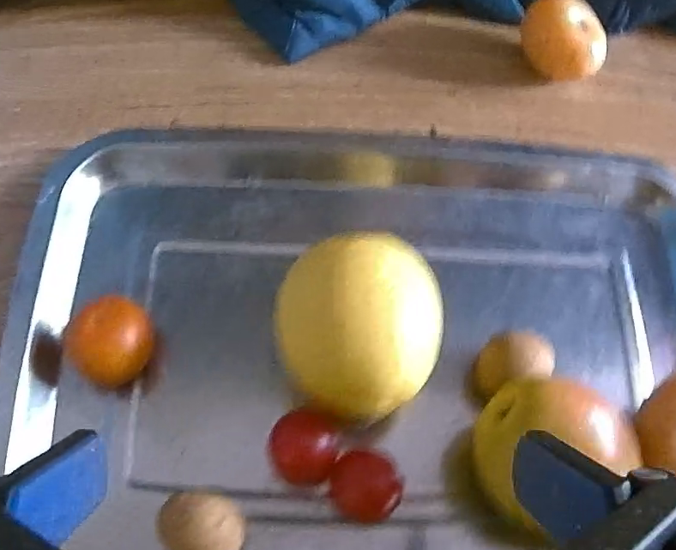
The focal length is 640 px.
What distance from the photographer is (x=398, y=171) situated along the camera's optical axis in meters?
0.27

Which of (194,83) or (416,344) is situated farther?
(194,83)

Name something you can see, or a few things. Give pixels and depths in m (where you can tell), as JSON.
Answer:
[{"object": "steel tray", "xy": [218, 177], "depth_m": 0.272}, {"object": "mango", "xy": [558, 430]}, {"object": "yellow citrus", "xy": [358, 328], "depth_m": 0.195}, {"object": "orange fruit", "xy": [564, 34], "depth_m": 0.287}]

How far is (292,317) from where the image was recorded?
0.659ft

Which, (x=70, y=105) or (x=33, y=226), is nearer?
(x=33, y=226)

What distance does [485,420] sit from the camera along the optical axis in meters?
0.20

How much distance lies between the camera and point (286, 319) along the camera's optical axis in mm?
203

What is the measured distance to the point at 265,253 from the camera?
0.26m

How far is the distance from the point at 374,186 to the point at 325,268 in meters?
0.08

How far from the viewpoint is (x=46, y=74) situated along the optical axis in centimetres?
30.3

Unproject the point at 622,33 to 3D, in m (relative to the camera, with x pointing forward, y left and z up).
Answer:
(0.340, -0.173, 0.145)

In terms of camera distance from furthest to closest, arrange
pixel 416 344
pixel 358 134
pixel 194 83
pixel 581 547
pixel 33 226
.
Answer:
pixel 194 83 → pixel 358 134 → pixel 33 226 → pixel 416 344 → pixel 581 547

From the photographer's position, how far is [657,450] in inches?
7.81

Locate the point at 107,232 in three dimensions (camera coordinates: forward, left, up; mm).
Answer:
(259, 98, 18)

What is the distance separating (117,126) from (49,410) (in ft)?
0.46

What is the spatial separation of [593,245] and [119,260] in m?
0.20

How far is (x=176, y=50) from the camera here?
0.31 meters

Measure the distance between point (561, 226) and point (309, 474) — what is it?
154 millimetres
